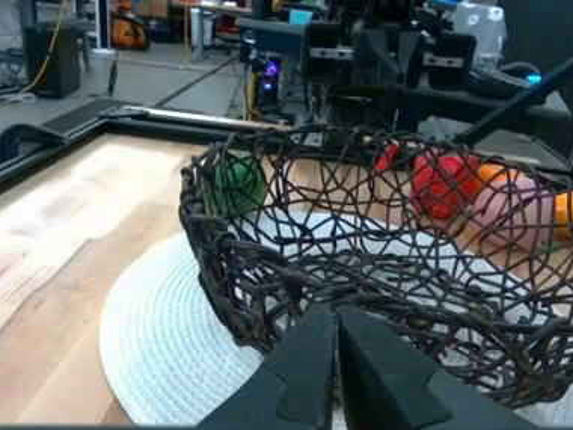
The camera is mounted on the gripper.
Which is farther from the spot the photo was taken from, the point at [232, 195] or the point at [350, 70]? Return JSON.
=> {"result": "point at [350, 70]"}
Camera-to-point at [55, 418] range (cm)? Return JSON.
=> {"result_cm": 27.9}
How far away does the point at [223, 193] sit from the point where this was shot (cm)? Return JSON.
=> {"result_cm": 36.7}
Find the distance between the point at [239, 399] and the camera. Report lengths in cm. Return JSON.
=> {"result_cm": 6.3}
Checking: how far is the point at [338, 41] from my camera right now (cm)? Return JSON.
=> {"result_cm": 55.6}
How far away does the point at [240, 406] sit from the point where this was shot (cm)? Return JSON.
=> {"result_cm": 6.1}
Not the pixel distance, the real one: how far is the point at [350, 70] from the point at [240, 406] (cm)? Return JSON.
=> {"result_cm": 54.5}
